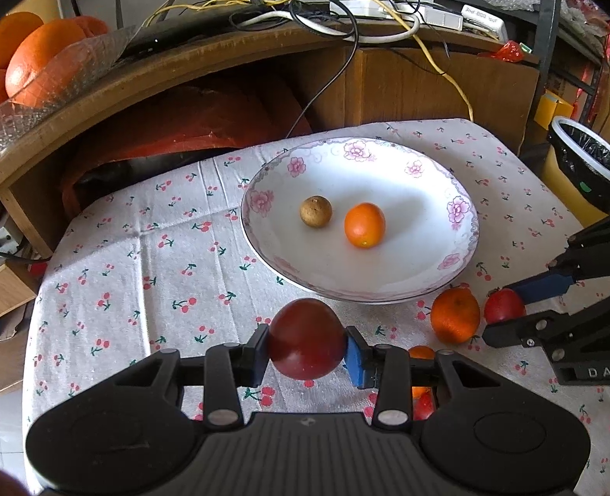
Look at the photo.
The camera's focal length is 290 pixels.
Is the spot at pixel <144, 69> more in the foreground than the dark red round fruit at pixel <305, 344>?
no
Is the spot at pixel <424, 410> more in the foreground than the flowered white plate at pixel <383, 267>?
yes
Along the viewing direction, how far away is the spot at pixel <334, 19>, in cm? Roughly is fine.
23cm
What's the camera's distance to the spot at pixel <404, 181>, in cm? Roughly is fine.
26cm
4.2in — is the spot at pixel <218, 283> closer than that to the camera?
no
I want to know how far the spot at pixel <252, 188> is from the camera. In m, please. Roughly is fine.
0.23m
